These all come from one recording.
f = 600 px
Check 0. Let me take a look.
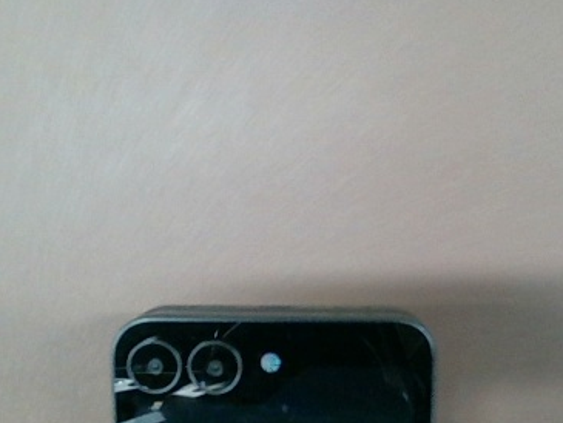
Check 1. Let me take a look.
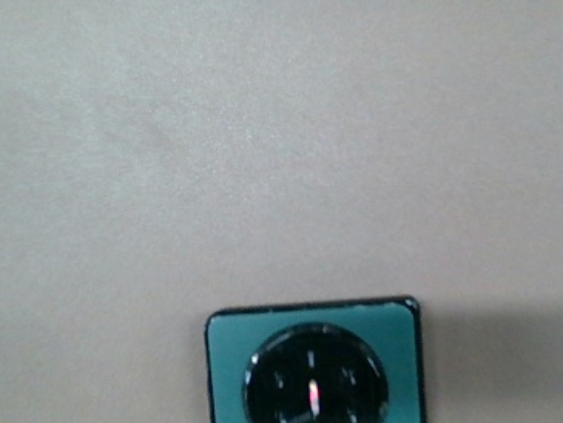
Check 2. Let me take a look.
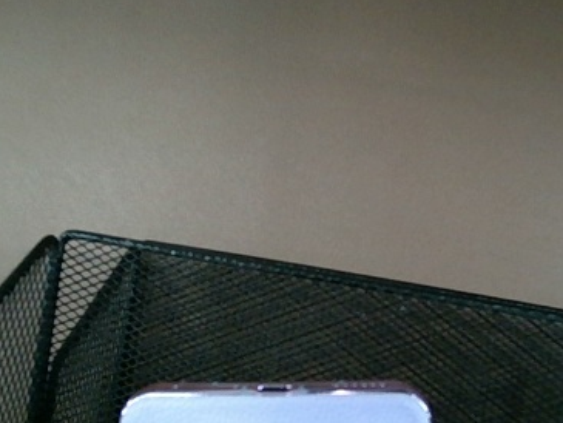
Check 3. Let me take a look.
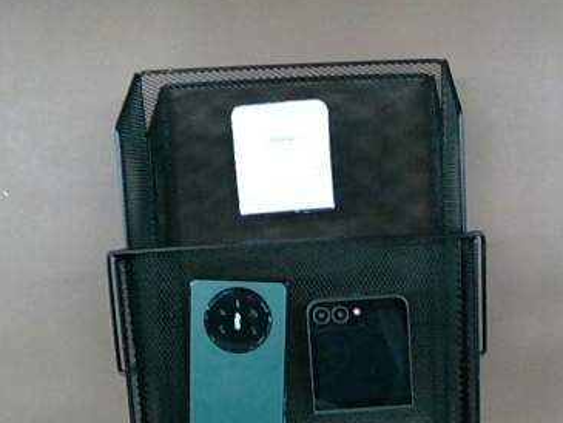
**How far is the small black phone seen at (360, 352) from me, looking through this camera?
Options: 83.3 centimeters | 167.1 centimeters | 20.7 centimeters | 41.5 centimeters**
41.5 centimeters

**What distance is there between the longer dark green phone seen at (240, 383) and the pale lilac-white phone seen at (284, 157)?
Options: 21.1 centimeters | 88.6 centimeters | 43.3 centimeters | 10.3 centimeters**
21.1 centimeters

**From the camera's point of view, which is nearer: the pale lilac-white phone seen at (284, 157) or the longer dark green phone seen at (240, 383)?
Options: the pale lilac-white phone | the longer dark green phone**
the longer dark green phone

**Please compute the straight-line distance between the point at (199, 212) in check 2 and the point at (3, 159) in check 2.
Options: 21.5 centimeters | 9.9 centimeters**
9.9 centimeters

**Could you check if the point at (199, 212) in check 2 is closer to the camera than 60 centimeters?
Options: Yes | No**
Yes

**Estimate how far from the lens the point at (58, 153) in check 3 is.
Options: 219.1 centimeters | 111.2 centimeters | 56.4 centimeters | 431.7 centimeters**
56.4 centimeters

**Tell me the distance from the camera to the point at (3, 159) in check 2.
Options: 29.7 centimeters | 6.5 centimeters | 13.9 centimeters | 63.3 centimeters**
29.7 centimeters

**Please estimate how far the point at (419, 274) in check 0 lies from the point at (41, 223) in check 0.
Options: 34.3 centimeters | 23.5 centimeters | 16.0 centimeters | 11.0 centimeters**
11.0 centimeters

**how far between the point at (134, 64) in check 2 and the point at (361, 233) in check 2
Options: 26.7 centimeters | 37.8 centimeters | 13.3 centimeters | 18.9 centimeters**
13.3 centimeters

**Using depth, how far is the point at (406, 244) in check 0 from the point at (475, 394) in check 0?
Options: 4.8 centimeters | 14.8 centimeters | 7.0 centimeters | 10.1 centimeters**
4.8 centimeters

